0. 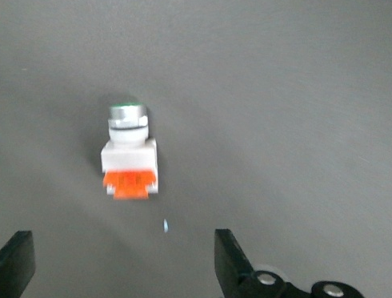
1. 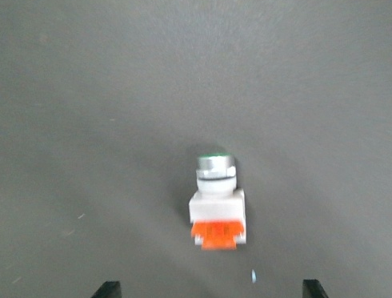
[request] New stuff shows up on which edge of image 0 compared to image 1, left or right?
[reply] right
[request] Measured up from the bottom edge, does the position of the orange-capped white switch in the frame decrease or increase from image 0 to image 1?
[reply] decrease
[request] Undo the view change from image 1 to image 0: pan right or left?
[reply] left
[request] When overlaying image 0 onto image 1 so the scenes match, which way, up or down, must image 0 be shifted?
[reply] down
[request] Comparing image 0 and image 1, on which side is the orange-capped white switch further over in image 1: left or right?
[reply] right
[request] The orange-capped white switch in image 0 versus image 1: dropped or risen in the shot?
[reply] risen
